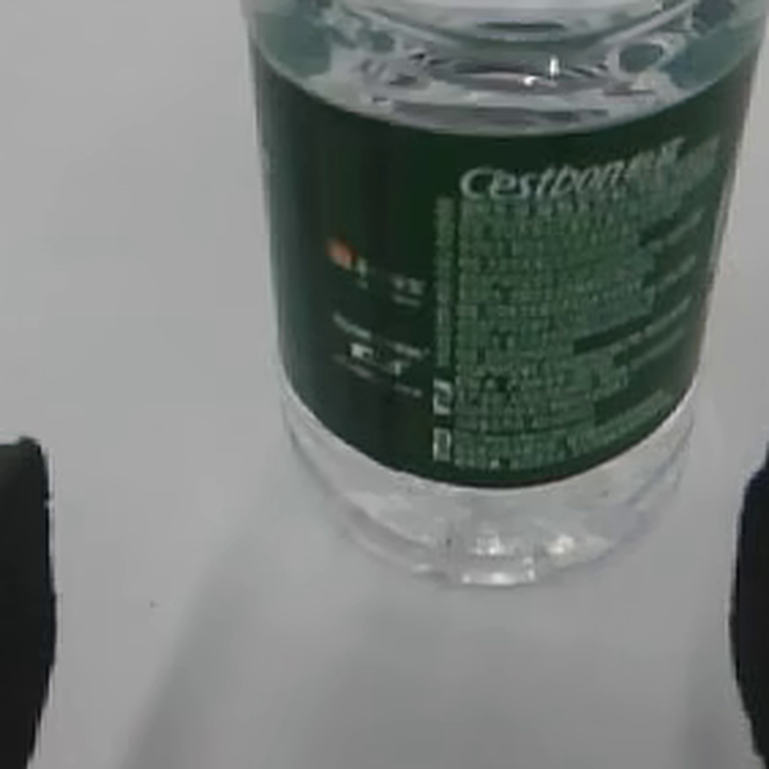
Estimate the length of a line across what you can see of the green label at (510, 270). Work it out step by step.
Real size ≈ 5.3 cm
Edges: (274, 268), (713, 273)
Size in pixels = √((713 − 274)² + (273 − 268)²) = 439 px
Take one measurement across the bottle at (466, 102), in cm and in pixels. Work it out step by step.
Real size ≈ 5.5 cm
Edges: (257, 102), (748, 102)
Size in pixels = 748 − 257 = 491 px
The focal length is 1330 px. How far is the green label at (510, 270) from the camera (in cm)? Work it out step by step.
Distance = focal length × real size / size in pixels = 1330 × 5.3 / 439 = 16.1 cm
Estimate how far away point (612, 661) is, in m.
0.18
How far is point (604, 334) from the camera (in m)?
0.15
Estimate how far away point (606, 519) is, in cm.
17.9
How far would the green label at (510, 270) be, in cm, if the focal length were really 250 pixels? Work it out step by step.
Distance = focal length × real size / size in pixels = 250 × 5.3 / 439 = 3.0 cm
